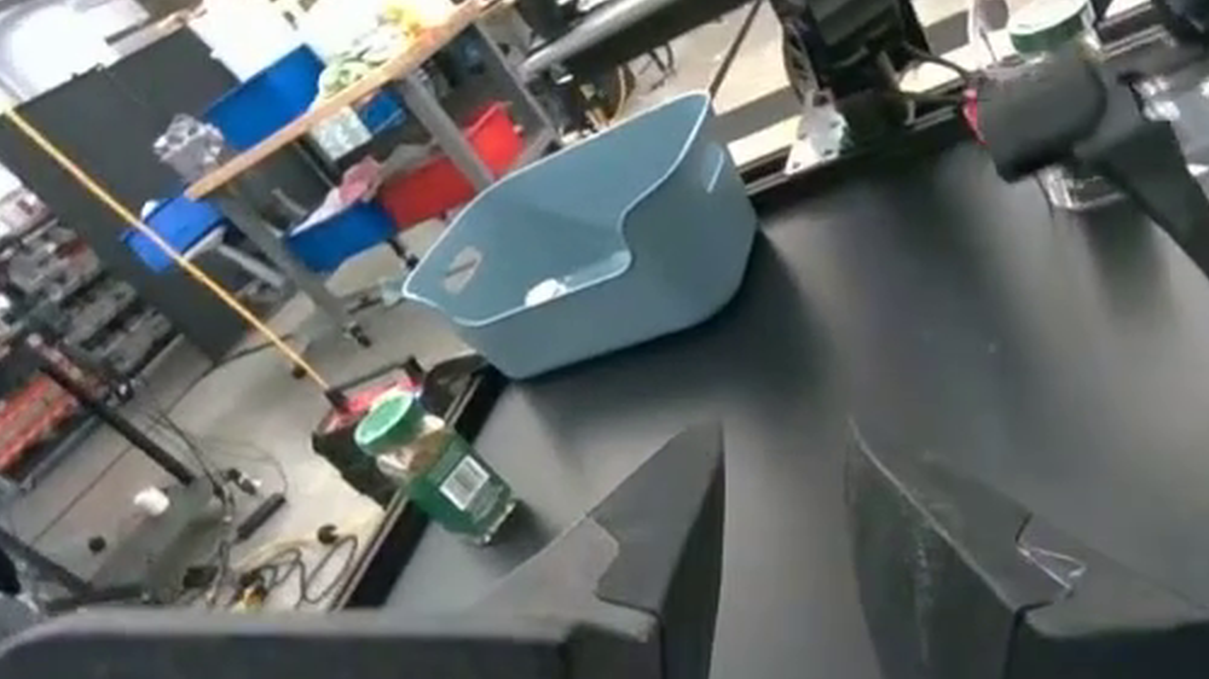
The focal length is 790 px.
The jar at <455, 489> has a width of 5 centimeters.
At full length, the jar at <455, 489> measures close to 12 centimeters.
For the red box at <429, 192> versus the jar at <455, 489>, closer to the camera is the jar.
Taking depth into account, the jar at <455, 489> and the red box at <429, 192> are 310 centimeters apart.
